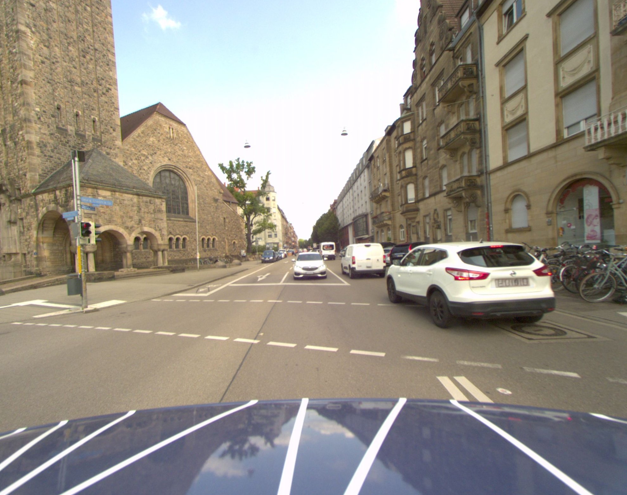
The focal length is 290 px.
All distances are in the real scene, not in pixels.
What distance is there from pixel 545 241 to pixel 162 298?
1817 centimetres

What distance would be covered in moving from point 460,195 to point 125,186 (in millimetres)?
24934

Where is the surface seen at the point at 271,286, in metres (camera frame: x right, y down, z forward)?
(-2.13, 1.93, 14.17)

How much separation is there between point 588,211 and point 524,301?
12.6m

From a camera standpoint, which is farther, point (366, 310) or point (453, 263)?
point (366, 310)

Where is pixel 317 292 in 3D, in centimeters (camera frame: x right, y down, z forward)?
(15, 179, 1150)

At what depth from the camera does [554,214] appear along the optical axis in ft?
45.6

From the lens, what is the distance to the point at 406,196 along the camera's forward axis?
30547 millimetres

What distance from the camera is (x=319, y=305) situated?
8.79m

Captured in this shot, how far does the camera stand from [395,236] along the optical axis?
37154 millimetres

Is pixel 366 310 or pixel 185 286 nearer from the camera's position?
pixel 366 310

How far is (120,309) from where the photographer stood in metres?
10.5

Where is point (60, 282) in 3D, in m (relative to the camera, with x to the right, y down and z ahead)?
(-15.87, 2.19, 17.54)

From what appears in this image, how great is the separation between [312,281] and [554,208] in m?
11.9

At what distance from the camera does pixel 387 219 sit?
124ft

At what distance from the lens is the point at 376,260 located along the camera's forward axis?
13.9m

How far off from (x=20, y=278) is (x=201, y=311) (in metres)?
20.8

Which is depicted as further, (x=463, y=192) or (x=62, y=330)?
(x=463, y=192)

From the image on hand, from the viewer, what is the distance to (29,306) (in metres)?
11.6

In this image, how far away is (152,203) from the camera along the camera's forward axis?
2390cm

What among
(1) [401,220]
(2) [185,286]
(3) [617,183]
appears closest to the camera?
(3) [617,183]

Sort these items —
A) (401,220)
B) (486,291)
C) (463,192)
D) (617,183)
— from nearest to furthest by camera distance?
(486,291) → (617,183) → (463,192) → (401,220)

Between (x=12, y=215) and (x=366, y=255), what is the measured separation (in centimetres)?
2673
